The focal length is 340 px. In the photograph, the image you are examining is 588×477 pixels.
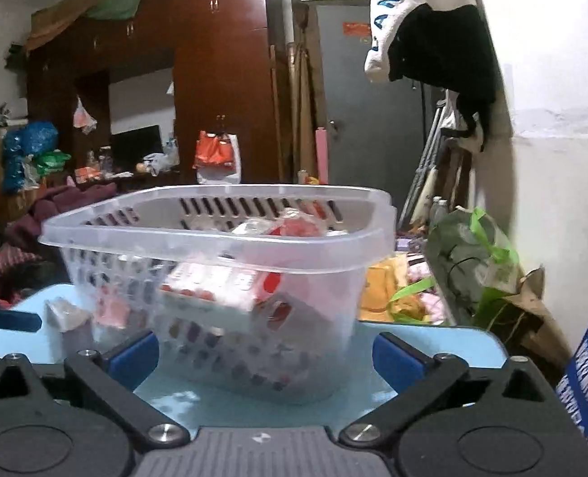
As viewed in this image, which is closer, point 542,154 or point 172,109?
point 542,154

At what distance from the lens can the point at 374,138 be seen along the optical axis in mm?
2461

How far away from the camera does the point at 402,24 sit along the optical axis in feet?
2.928

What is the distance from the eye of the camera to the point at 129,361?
9.4 centimetres

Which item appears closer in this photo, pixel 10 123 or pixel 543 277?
pixel 543 277

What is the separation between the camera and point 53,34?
2239mm

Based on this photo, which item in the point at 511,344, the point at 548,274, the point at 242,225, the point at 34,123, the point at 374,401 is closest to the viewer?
the point at 374,401

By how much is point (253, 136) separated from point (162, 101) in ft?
3.908

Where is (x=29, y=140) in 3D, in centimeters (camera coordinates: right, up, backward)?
(-237.9, 94.0, -227.4)

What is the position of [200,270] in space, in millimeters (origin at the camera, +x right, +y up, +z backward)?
(-58, -19, -201)

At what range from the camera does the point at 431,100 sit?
231.2cm

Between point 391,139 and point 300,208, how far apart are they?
7.695ft

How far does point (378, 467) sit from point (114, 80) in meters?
3.594

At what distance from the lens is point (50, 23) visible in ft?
7.243

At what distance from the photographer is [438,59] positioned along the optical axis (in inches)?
36.76

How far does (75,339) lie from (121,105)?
3397mm

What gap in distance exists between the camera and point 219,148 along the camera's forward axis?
229.4 cm

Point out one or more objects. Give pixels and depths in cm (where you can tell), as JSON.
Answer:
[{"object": "green bag", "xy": [474, 260], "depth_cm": 83.2}, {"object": "light blue table", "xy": [442, 341], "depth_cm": 28.4}, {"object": "clear slotted plastic basket", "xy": [163, 233]}, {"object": "dark wardrobe", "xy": [221, 89], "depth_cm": 222.8}]
